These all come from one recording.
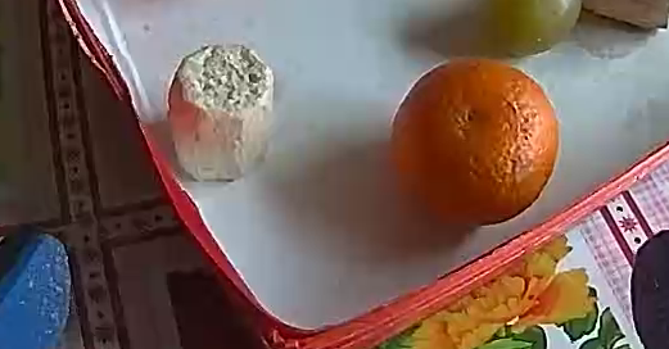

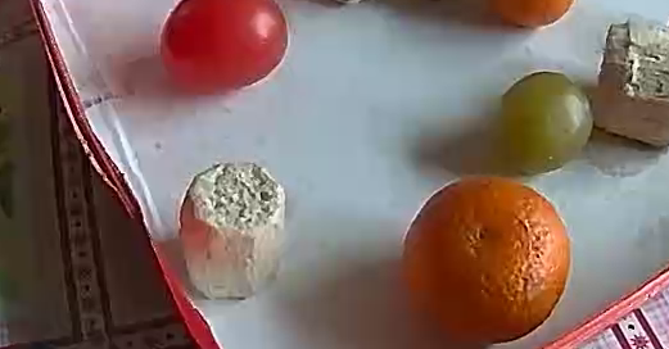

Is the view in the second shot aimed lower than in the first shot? no
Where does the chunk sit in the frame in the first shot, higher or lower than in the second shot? higher
